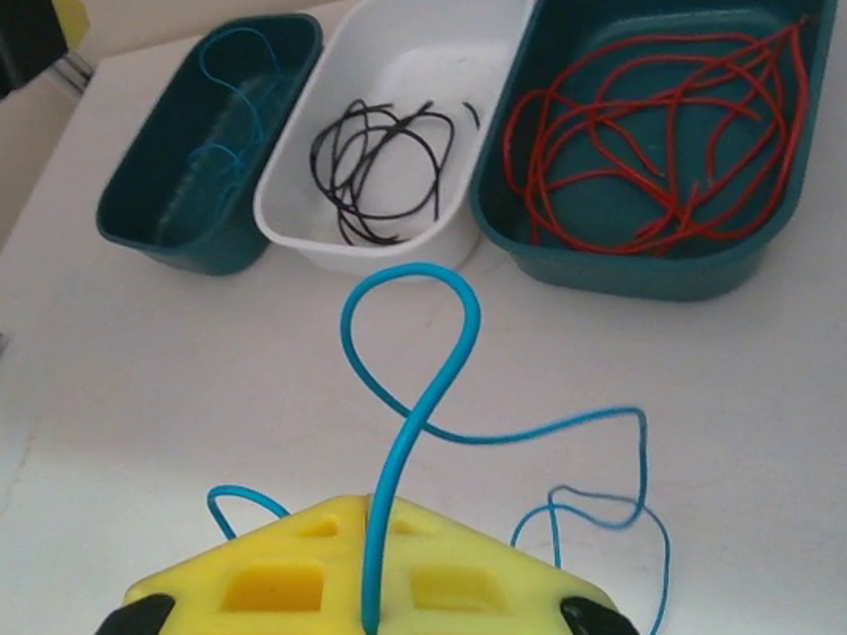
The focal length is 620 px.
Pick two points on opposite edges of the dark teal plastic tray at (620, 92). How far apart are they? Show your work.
Real size ≈ 16.8 cm
Edge pixels: (510, 72), (812, 128)
Size in the image = √((812 - 510)² + (128 - 72)²) = 307 px
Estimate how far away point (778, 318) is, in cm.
32.4
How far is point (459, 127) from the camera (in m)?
0.478
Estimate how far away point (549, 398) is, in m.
0.359
